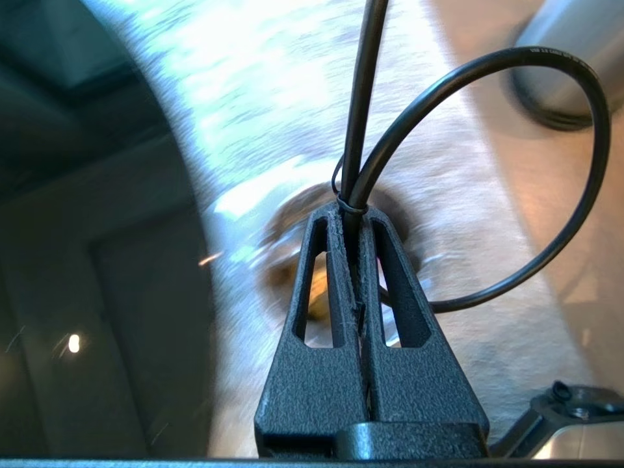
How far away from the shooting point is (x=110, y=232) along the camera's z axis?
0.335 metres

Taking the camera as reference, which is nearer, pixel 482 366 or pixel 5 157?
pixel 5 157

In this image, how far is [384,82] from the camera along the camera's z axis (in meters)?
0.782

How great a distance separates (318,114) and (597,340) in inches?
24.45

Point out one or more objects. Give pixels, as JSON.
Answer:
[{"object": "thin black cable", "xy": [578, 214]}]

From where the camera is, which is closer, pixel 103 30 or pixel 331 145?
pixel 103 30

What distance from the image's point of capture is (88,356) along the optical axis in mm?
325

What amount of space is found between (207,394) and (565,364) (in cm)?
65.1

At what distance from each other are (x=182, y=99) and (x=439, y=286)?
0.578 metres

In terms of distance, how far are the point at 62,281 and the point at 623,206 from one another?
0.852 m

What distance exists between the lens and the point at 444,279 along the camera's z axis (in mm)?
730

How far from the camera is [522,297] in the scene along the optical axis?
72.2cm

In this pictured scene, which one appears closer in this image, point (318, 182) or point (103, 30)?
point (103, 30)

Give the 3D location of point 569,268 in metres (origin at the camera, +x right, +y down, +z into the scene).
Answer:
(0.445, 0.059, 0.729)

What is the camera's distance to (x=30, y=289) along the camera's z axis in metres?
0.336

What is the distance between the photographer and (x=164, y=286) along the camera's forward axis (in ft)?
1.058

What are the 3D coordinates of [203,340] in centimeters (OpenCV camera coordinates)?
(-8.0, 7.9, 31.1)

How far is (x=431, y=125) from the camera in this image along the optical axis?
2.516 feet
